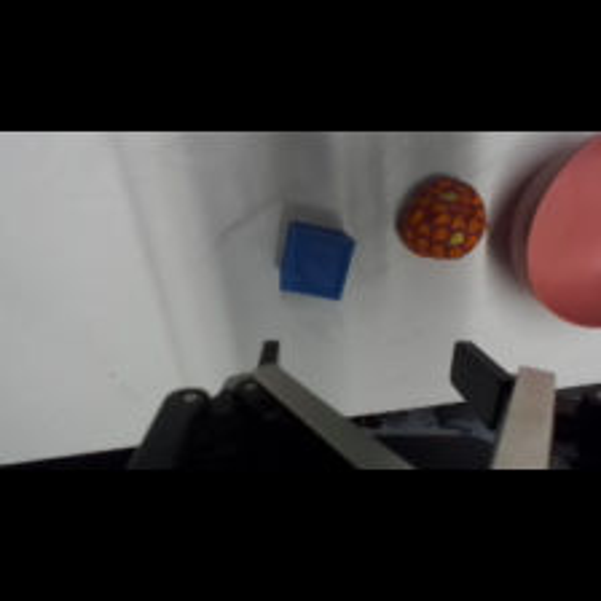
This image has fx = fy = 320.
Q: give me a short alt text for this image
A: Robot gripper above a few colorful objects on a white surface.
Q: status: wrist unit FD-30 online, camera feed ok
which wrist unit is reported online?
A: The wrist unit online is FD-30.
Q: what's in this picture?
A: A gripper's open jaws reach over a white surface holding a blue cube, a round red and orange patterned object and part of a pink bowl or cup.
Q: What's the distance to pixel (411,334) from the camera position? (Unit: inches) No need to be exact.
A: That's 14 inches.
